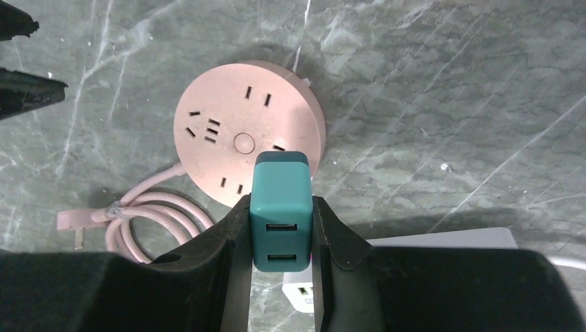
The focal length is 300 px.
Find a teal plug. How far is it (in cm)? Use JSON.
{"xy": [281, 200], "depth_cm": 12.1}
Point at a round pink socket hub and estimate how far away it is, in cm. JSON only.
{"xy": [249, 113], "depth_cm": 18.7}
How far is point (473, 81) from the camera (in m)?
0.18
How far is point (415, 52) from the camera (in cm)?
18.4
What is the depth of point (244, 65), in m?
0.18
